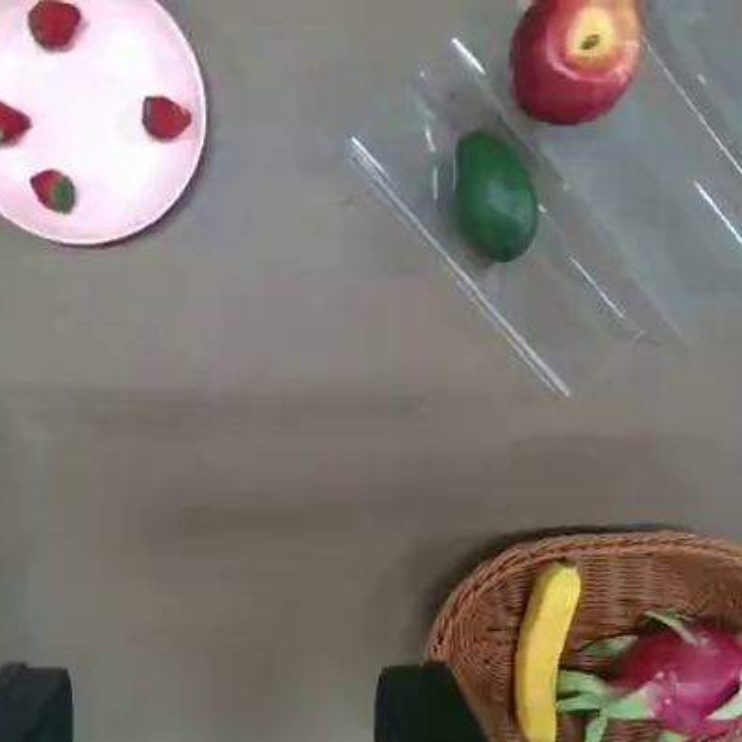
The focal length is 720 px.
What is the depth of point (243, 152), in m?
0.58
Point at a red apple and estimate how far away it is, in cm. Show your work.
Location: (576, 47)
Edge pixels: (511, 61), (637, 61)
Size in the image = 637 - 511 = 126 px
Actual size ~ 7.4 cm
Depth = focal length * actual size / size in the image = 720 * 7.4 / 126 = 42.3 cm
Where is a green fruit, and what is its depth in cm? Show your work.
Location: (494, 189)
Edge pixels: (495, 137), (495, 259)
Size in the image = 259 - 137 = 122 px
Actual size ~ 8.7 cm
Depth = focal length * actual size / size in the image = 720 * 8.7 / 122 = 51.3 cm
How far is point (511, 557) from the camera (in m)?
0.62
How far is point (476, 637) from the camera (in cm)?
68.3
